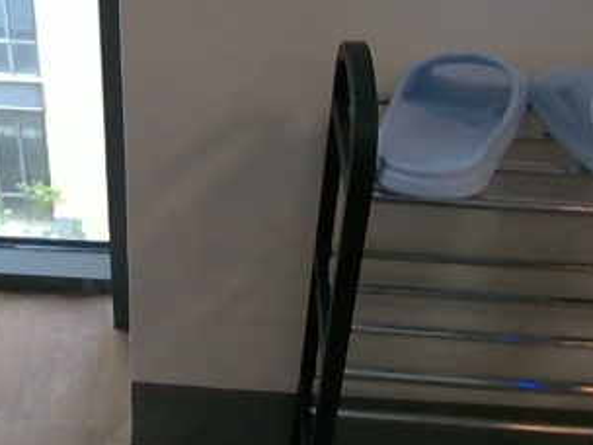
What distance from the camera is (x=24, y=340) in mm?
1091

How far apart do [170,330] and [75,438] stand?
0.811 feet

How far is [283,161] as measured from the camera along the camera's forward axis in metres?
0.715

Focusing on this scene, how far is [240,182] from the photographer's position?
2.391 feet

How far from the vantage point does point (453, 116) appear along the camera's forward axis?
58.1 centimetres

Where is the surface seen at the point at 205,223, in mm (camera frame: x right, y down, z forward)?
(-89, 1, 753)

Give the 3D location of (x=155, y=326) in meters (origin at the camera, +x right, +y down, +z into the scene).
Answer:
(-0.151, 0.111, 0.819)

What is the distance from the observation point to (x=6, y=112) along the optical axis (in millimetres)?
1173

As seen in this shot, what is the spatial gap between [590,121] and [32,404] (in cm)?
76.6

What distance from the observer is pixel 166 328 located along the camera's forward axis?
2.686ft

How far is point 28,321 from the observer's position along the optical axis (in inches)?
44.45

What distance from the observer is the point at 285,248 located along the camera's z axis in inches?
30.13

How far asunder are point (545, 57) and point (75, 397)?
2.310 feet

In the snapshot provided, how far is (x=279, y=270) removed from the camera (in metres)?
0.778

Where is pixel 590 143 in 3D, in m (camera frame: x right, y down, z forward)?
(0.194, -0.052, 0.547)
